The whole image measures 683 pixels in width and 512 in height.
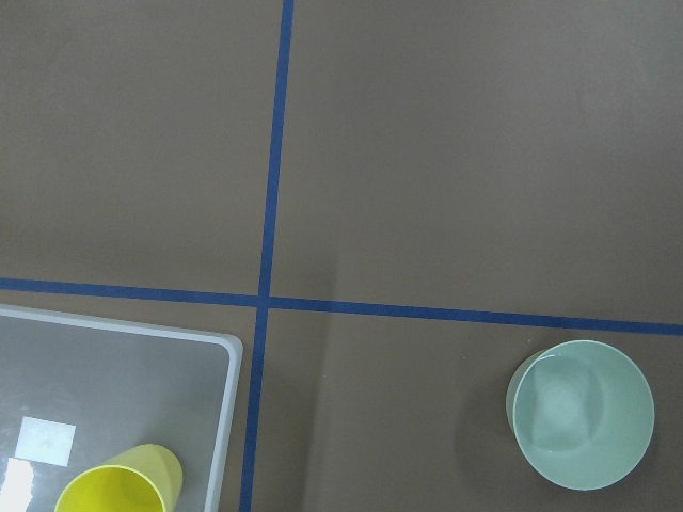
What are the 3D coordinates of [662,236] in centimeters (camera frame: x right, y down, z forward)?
(29.8, -2.1, 46.1)

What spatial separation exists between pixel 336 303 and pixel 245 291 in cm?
8.1

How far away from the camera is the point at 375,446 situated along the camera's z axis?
43.6 centimetres

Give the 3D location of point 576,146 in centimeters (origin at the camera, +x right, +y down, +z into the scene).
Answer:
(21.8, -10.5, 46.2)

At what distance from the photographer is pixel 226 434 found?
0.428m

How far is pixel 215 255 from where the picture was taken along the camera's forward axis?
438 millimetres

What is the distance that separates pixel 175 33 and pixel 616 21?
41.4 cm

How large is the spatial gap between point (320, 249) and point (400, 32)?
21.4cm

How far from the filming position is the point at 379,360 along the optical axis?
44.1 centimetres

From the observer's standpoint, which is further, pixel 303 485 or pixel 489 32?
pixel 489 32

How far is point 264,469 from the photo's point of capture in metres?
0.430

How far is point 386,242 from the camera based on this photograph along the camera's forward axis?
44.7 cm

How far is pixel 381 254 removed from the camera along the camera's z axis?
1.463 feet

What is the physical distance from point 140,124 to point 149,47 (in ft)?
0.233

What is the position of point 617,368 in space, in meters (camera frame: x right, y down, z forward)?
(0.236, 0.094, 0.425)

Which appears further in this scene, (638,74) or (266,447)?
(638,74)

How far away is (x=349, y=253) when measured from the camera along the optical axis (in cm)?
44.5

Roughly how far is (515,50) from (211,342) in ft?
1.268

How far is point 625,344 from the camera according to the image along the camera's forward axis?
17.86 inches

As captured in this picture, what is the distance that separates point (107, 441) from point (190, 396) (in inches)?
3.12
